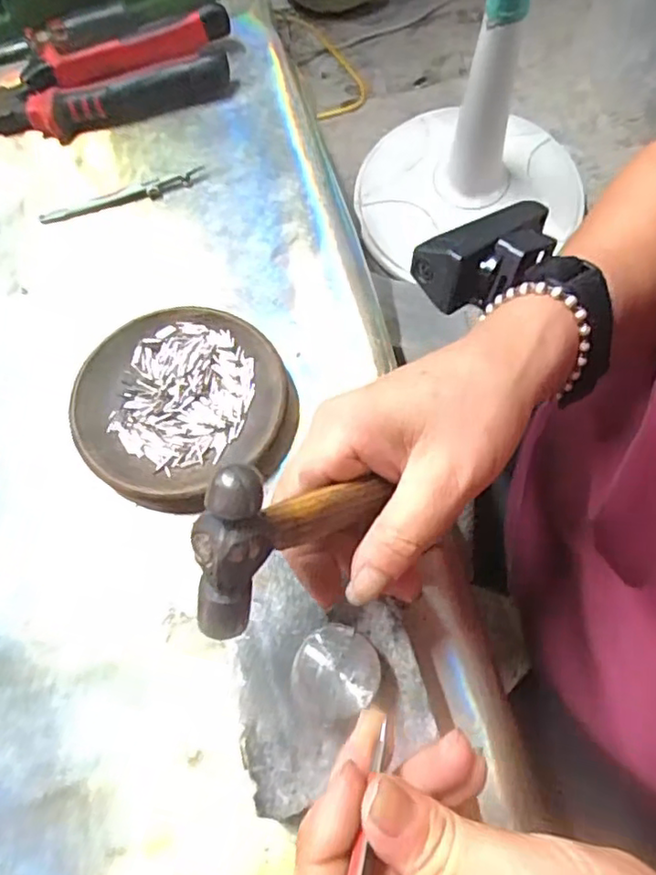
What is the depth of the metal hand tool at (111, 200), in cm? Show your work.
Edges: (40, 223), (202, 175)
Real size across the line of sight ≈ 10.8 cm
Size in the image = √((202 − 40)² + (223 − 175)²) = 169 px
Focal length ≈ 620 px
Depth = focal length × real size / size in the image = 620 × 10.8 / 169 = 39.6 cm
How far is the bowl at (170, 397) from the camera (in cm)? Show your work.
Edges: (69, 410), (299, 410)
Real size across the line of sight ≈ 12.7 cm
Size in the image = 299 − 69 = 230 px
Depth = focal length × real size / size in the image = 620 × 12.7 / 230 = 34.2 cm
